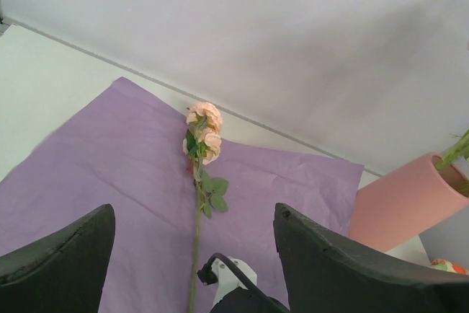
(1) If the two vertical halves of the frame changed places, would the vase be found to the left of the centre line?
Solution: yes
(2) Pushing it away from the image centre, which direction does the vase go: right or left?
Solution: right
